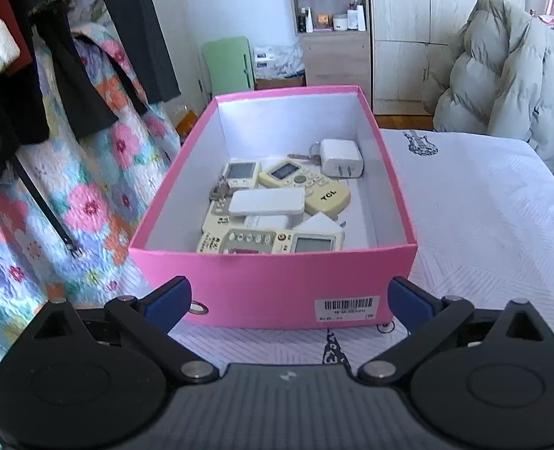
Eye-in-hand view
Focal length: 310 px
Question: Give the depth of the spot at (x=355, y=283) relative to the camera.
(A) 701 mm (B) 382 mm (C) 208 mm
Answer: C

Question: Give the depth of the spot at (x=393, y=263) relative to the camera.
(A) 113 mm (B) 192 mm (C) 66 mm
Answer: B

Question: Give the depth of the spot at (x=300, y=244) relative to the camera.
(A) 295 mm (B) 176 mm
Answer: A

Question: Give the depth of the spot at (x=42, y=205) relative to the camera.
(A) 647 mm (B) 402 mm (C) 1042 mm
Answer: A

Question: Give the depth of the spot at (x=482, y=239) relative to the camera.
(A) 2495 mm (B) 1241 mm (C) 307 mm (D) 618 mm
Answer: C

